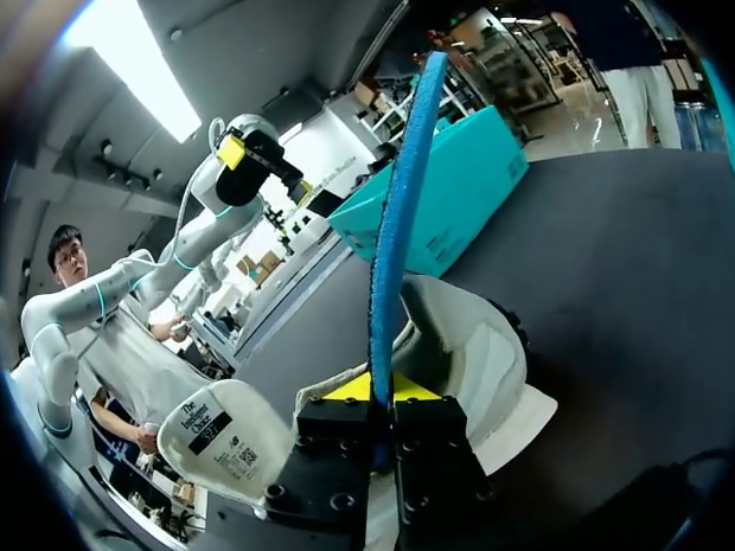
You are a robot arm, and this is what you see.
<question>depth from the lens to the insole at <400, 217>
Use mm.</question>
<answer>I'd say 68 mm.</answer>
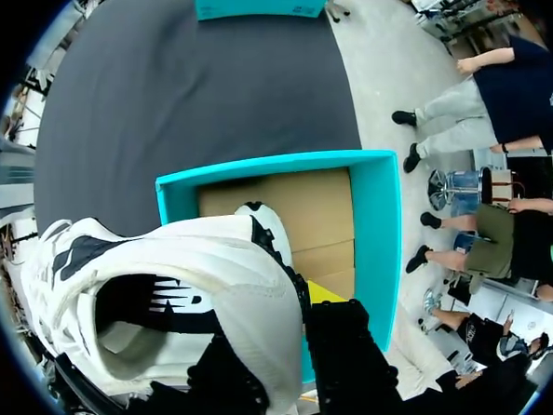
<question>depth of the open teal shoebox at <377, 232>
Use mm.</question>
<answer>I'd say 282 mm.</answer>
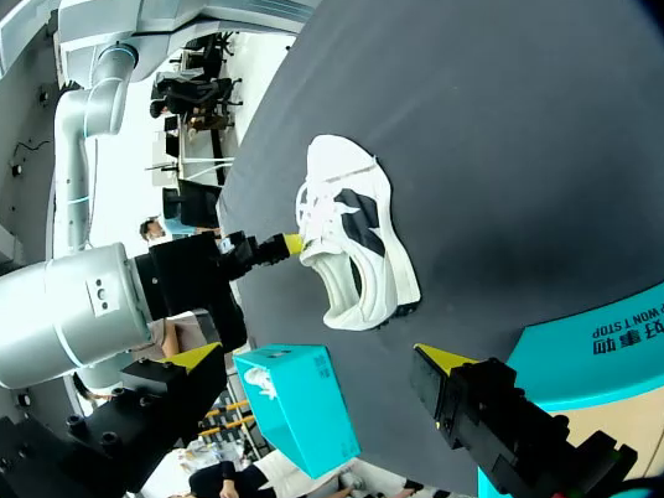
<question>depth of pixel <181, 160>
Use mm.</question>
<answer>I'd say 2717 mm.</answer>
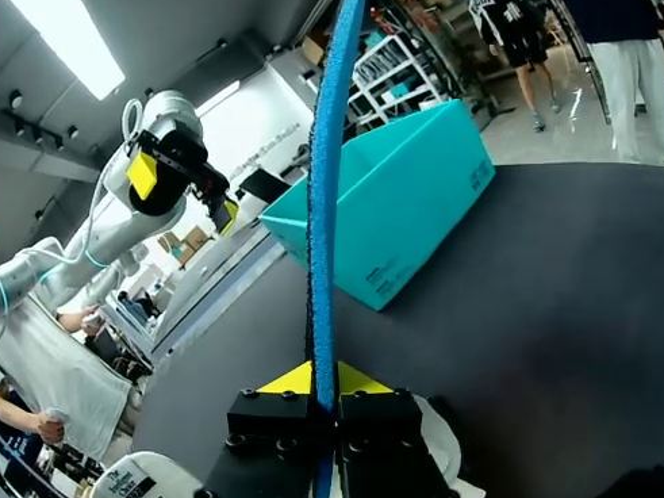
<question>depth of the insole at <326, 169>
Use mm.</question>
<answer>I'd say 73 mm.</answer>
